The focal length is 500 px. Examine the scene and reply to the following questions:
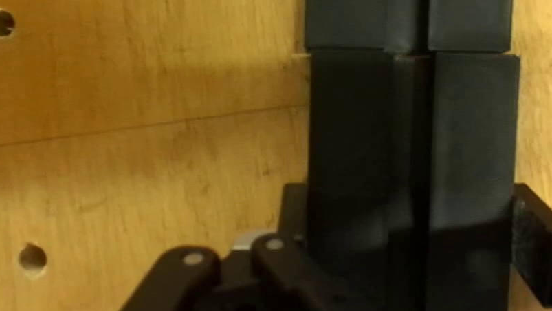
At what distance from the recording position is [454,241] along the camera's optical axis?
0.462 ft

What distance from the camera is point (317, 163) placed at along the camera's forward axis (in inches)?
5.54

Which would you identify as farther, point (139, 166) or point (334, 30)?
point (139, 166)

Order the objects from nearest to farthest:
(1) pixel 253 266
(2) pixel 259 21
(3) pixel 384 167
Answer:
(1) pixel 253 266
(3) pixel 384 167
(2) pixel 259 21

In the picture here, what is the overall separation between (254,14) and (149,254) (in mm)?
90

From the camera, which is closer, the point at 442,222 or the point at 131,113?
the point at 442,222

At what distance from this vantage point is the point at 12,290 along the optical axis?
7.24 inches

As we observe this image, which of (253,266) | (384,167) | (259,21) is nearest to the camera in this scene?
(253,266)

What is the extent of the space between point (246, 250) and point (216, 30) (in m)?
0.080

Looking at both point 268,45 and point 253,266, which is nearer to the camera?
point 253,266

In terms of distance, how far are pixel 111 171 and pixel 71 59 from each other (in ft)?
0.132

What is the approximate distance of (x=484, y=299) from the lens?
143 mm

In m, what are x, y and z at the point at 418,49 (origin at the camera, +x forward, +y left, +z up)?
(0.144, -0.042, 0.031)

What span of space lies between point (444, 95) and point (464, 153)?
0.017 m

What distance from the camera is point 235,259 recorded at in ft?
0.405

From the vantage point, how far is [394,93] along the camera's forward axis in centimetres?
14.1

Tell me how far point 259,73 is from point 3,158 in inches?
3.64

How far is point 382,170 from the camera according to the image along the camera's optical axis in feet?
0.457

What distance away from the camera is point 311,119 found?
0.463 ft

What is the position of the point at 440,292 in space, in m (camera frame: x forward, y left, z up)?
(0.143, -0.047, -0.039)

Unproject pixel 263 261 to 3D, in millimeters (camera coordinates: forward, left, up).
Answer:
(114, 3, -24)

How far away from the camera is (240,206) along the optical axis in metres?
0.175

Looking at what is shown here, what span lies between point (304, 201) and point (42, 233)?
0.316ft
